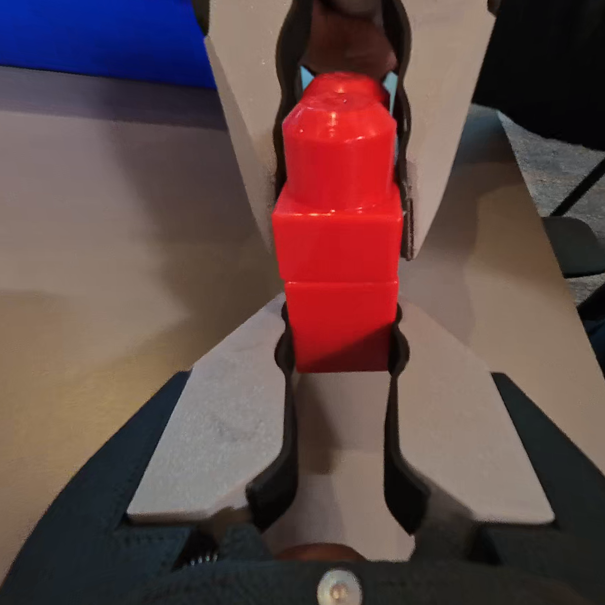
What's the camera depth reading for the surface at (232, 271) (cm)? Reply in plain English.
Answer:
The surface at (232, 271) sits about 20.6 cm away.
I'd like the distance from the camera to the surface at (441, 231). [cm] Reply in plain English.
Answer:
Somewhere near 24.5 cm.
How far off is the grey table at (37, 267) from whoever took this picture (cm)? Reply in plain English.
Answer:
Its depth is about 19.3 cm.
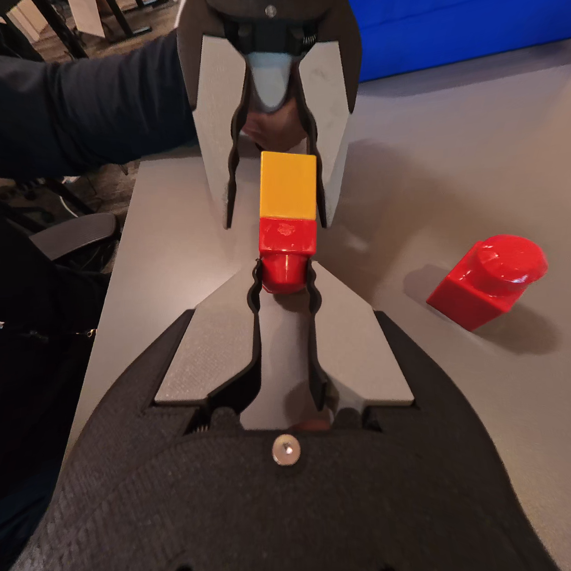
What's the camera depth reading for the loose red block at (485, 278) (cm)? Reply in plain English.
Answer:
The loose red block at (485, 278) sits about 11.7 cm away.
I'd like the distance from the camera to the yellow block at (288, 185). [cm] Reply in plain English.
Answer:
Somewhere near 13.3 cm.
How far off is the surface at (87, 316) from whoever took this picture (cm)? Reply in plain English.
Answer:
Its depth is about 31.5 cm.
